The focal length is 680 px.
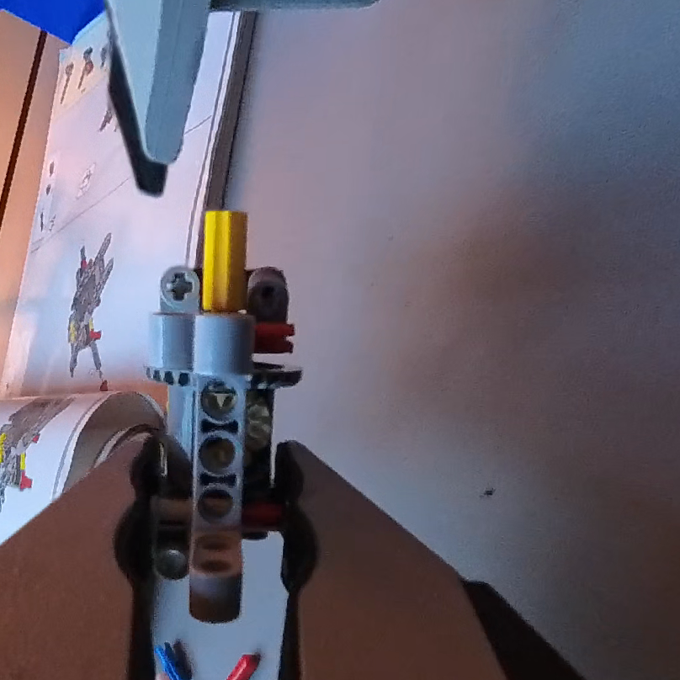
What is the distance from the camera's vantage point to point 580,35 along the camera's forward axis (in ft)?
0.60

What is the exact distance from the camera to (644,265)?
5.88 inches

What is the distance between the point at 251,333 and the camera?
11.1 centimetres

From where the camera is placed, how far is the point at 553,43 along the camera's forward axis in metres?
0.19
